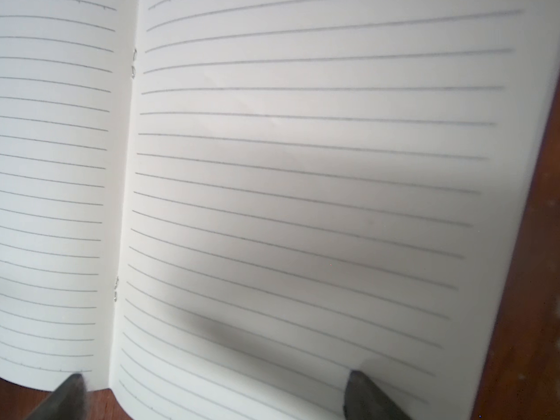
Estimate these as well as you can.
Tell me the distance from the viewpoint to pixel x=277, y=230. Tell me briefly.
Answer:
4.3 inches, roughly.
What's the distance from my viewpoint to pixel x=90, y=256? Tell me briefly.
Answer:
It's 5.4 inches away.
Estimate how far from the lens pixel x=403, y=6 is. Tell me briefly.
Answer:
It's about 3.8 inches away.
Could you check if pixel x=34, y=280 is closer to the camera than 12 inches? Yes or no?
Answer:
Yes.
